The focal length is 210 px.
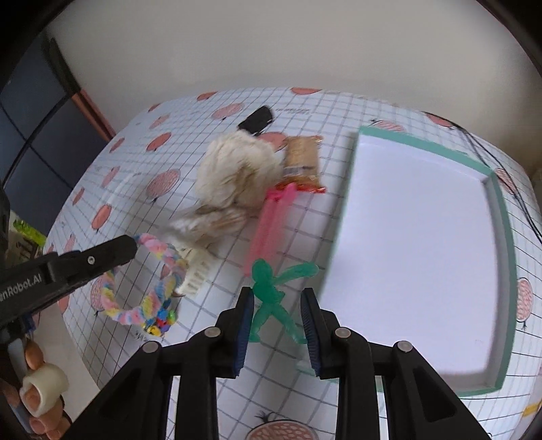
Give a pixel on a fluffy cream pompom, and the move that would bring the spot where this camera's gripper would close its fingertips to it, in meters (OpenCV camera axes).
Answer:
[234, 173], offset (-0.039, -0.099, 0.061)

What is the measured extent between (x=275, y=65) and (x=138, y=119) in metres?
0.55

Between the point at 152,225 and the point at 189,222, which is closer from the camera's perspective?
the point at 189,222

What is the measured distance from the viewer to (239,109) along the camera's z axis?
37.8cm

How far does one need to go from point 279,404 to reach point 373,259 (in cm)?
16.2

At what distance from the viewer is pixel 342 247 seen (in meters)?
0.20

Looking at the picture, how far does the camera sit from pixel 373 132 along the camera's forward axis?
236 mm

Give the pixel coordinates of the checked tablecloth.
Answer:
(112,190)

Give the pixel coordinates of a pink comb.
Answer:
(268,223)

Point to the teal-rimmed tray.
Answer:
(498, 203)

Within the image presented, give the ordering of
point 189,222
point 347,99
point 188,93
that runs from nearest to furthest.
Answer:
1. point 189,222
2. point 347,99
3. point 188,93

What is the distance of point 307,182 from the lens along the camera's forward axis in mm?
224

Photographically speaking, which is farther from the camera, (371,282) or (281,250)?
(281,250)

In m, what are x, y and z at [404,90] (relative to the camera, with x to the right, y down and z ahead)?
(0.275, -0.313, 0.292)

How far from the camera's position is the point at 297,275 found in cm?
13.5

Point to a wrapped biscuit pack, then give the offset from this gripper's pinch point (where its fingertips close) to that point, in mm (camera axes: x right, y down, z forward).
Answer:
[301,162], offset (31, -124, 100)

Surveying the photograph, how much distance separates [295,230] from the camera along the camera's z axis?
22.1 centimetres

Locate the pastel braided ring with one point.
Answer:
(163, 288)

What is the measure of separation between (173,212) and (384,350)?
11.49 inches

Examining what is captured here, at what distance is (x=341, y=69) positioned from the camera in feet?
1.05

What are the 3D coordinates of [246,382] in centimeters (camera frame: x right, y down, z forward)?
(-2.5, 13.3, 15.8)

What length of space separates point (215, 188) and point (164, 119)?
1.580 feet

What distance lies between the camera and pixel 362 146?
0.831 feet
